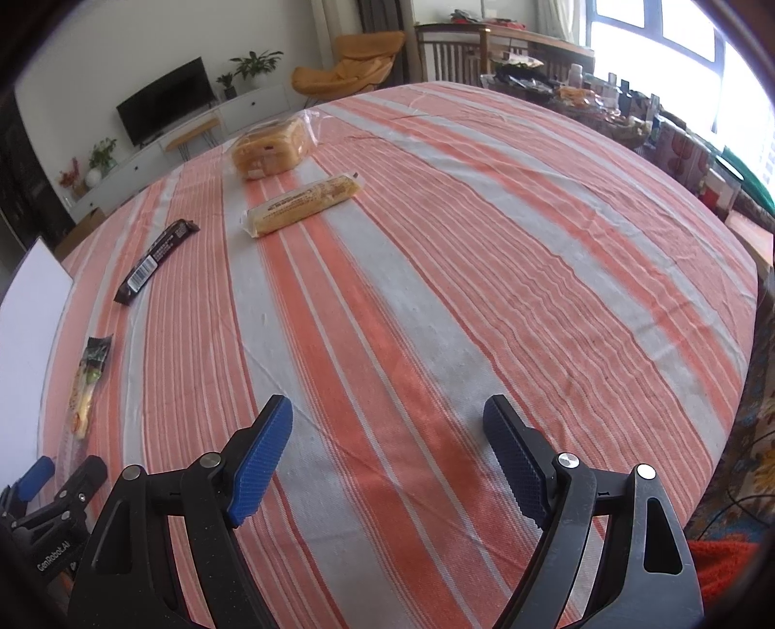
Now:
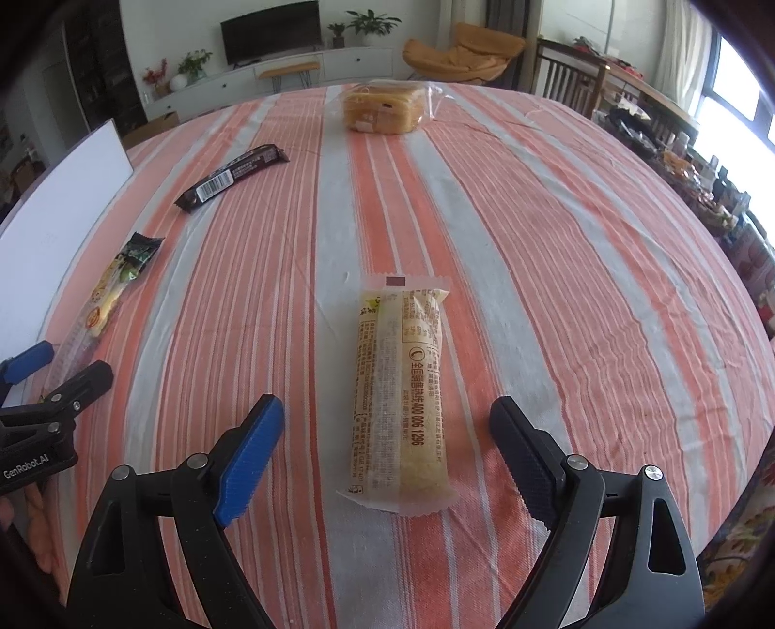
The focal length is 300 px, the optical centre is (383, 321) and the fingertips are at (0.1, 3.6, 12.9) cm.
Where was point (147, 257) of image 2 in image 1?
[104, 356]
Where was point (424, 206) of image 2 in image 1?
[320, 229]
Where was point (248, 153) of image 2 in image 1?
[162, 234]
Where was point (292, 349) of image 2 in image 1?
[235, 395]
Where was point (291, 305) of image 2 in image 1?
[225, 358]
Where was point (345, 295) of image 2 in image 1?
[267, 334]
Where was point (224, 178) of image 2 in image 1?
[148, 264]
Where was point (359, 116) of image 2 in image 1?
[249, 166]
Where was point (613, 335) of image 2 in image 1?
[532, 278]
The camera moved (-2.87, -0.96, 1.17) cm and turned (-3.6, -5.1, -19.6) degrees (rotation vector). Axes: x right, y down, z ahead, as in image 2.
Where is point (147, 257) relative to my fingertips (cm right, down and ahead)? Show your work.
In image 1: (104, 356)
Lens distortion: too large to triangulate
Depth by eye ≈ 15.8 cm
Right of the camera ≈ -16.5 cm
Down from the camera ≈ -4.4 cm
From the fingertips = (right, down, depth) - fingertips = (-16.5, -4.4, 15.8) - (0.1, 3.6, 12.9) = (-16.6, -8.0, 2.9) cm
Between the fingers? no
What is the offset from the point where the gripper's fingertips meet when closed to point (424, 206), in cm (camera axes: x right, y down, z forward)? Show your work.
In image 1: (320, 229)
Lens distortion: too large to triangulate
Depth by eye ≈ 19.1 cm
Right of the camera ≈ 2.7 cm
Down from the camera ≈ -7.8 cm
From the fingertips = (right, down, depth) - fingertips = (2.7, -7.8, 19.1) - (0.1, 3.6, 12.9) = (2.6, -11.4, 6.2) cm
Between the fingers? no
